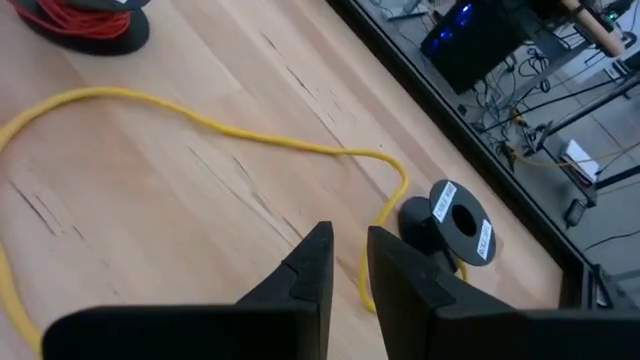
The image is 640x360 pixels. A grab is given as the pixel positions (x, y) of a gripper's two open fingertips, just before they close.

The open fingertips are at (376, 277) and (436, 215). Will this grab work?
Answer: No

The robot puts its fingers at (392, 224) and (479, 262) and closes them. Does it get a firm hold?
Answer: Yes

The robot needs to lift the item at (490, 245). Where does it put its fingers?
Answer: [[409, 183], [467, 286]]

